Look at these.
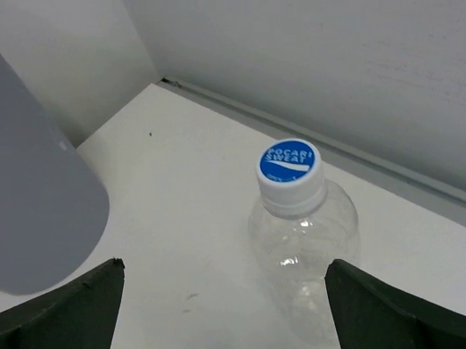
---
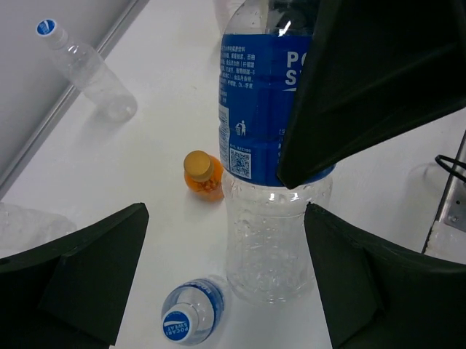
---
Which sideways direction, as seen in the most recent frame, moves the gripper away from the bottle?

right

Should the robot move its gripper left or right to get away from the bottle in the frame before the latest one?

left

